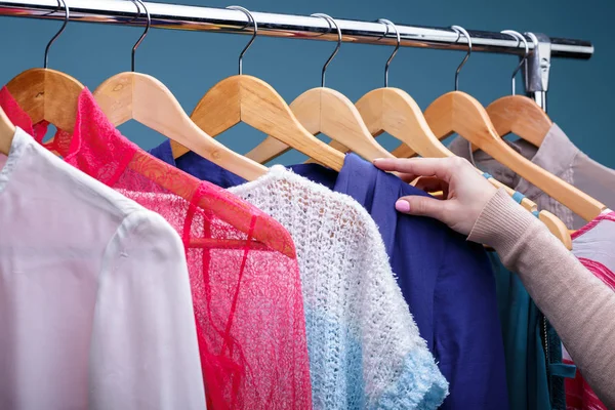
Before I do anything, I need to know how wide the beige sweater sleeve at pixel (557, 288) is. I need it in metres. -> 0.11 metres.
Quick check: the knit cuff at pixel (501, 223) wider than 0.04 metres? Answer yes or no. -> Yes.
Where along the depth axis is the knit cuff at pixel (501, 223), counting from the camera, in metres? -> 1.47 metres.
In three-dimensional space, how far apart are the wooden hanger at pixel (490, 142) and the knit cuff at pixel (501, 223), in metres? -> 0.26 metres.
What's the distance to the beige sweater sleeve at pixel (557, 288) from the camera position, in metres? -> 1.45 metres.
